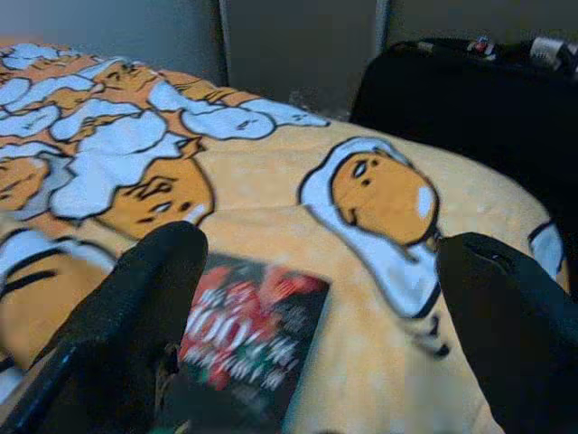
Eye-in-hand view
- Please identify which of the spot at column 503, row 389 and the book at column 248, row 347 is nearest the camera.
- The spot at column 503, row 389
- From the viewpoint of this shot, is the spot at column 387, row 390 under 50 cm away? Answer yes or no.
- Yes
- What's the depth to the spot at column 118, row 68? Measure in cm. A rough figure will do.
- 73 cm
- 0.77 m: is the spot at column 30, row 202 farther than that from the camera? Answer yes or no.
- No
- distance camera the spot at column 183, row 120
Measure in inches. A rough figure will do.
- 20 in
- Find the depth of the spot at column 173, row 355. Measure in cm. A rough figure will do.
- 8 cm
